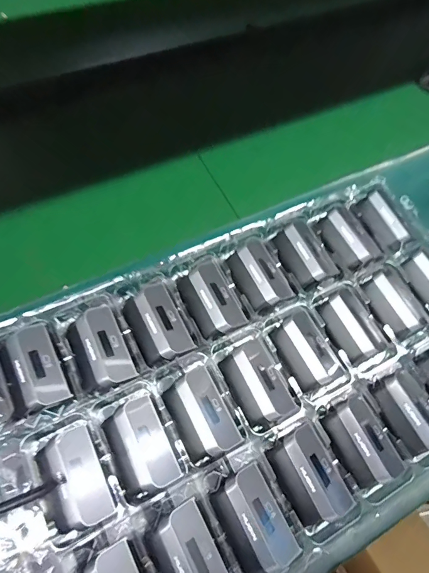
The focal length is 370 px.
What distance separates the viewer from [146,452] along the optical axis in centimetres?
30.6

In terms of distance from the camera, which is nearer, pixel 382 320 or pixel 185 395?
pixel 185 395

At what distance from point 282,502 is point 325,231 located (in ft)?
0.915

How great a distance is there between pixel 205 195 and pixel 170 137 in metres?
0.302

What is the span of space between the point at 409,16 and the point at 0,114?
0.851m

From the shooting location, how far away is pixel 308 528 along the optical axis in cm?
31.3

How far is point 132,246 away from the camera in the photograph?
0.558 meters

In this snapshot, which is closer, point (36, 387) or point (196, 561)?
point (196, 561)

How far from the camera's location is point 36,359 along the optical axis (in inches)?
12.73

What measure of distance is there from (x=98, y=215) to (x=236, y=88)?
0.517 meters

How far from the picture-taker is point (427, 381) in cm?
36.5

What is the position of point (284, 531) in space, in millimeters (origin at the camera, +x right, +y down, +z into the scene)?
(56, 196, 290)

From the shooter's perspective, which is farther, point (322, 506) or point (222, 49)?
point (222, 49)

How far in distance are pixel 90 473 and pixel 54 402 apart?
6.6 cm

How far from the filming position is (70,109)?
0.627 meters

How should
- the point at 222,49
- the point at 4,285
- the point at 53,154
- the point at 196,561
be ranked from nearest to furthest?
1. the point at 196,561
2. the point at 4,285
3. the point at 53,154
4. the point at 222,49

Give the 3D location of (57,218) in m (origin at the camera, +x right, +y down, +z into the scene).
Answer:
(-0.187, -0.080, 0.446)

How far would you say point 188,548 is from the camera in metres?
0.281

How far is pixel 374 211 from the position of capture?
432 millimetres

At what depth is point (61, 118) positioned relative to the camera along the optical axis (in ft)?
2.064

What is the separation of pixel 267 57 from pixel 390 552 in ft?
3.830

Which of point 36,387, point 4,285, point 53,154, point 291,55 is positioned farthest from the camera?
point 291,55

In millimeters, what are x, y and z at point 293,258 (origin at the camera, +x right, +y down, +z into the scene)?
(84, -29, 400)
